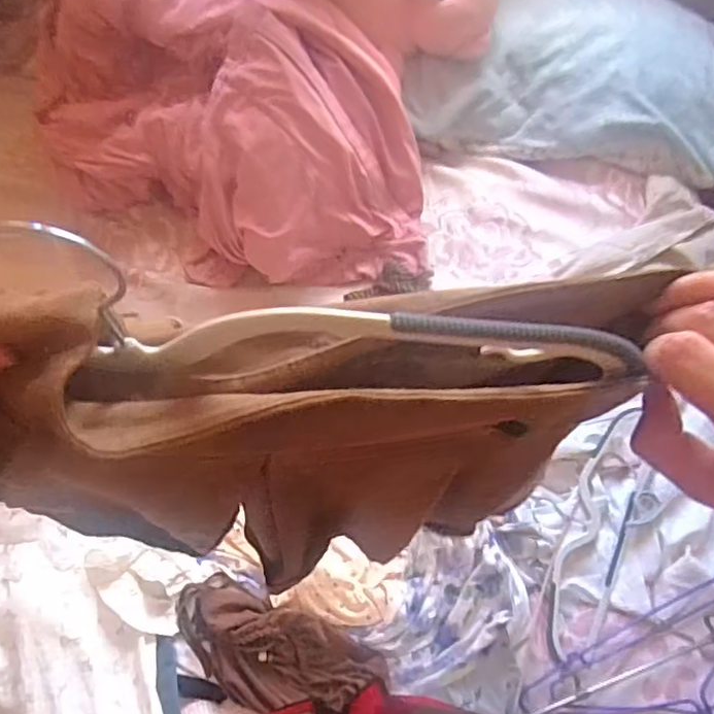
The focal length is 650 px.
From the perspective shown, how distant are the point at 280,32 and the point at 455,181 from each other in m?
0.417

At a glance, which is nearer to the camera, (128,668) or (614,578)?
(128,668)

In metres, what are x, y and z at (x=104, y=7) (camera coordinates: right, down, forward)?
(-0.432, -0.590, 1.131)

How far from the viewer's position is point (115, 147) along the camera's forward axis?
1.107 meters

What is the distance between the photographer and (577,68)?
4.035ft

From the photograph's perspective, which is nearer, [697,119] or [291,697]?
[291,697]

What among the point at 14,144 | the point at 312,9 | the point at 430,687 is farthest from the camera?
the point at 14,144

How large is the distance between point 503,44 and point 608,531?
85.4 cm

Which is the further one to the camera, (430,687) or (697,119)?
(697,119)

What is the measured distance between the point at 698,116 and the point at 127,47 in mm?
984

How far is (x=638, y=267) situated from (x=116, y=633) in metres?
1.007

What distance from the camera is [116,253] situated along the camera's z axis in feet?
3.763

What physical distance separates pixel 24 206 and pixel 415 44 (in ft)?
2.449

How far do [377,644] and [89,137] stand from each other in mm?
991

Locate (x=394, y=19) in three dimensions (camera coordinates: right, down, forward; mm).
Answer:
(60, -601, 1247)

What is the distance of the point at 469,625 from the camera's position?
86.0 centimetres

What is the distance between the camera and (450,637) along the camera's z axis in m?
0.854

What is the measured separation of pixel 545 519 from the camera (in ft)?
3.166

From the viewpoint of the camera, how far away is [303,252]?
43.10 inches

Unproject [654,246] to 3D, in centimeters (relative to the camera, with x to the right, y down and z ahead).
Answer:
(49.3, -17.9, 117.3)

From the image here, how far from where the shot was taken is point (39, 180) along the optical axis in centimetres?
115.7

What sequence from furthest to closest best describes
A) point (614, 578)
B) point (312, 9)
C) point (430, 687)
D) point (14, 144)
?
point (14, 144) → point (312, 9) → point (614, 578) → point (430, 687)

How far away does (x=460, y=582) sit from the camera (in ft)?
2.863
